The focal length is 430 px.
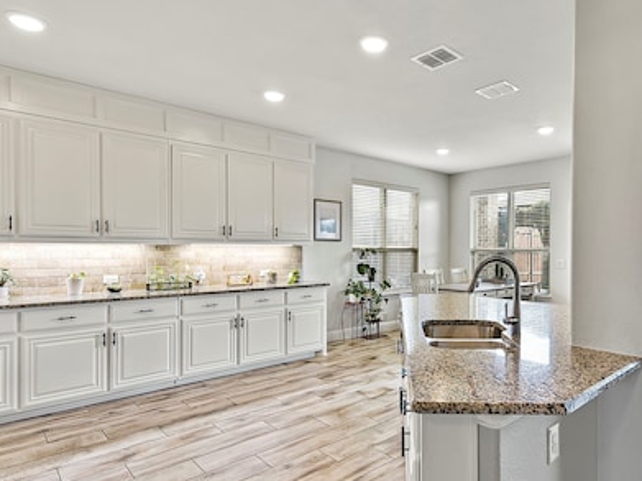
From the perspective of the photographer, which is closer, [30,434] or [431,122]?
[30,434]

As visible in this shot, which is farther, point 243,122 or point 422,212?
point 422,212

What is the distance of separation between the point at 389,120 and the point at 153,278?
9.49ft

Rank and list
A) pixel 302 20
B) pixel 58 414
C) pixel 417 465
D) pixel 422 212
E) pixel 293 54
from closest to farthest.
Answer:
pixel 417 465 → pixel 302 20 → pixel 293 54 → pixel 58 414 → pixel 422 212

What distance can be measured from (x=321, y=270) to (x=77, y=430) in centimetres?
325

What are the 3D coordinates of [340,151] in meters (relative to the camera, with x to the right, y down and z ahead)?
(0.33, -1.26, 6.17)

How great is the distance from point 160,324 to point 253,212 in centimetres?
152

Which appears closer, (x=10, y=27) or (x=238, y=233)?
(x=10, y=27)

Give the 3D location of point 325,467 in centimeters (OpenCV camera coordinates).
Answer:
(5, 137, 265)

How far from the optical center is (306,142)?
17.8ft

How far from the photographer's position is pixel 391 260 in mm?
7006

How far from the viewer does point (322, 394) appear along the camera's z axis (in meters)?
3.90

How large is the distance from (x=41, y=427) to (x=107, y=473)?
106cm

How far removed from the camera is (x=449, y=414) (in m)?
1.16

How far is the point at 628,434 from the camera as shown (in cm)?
146

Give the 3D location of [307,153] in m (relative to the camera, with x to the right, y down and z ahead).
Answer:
(-0.11, -1.07, 5.45)

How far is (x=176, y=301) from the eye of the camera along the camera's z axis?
4299 mm

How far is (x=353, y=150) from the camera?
6075 mm

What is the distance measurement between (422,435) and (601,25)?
1.67 m

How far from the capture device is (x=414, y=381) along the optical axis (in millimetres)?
1313

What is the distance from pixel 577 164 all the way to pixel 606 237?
0.32 m

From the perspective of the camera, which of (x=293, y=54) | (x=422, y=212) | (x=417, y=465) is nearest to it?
(x=417, y=465)

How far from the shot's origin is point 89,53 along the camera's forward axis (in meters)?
3.43
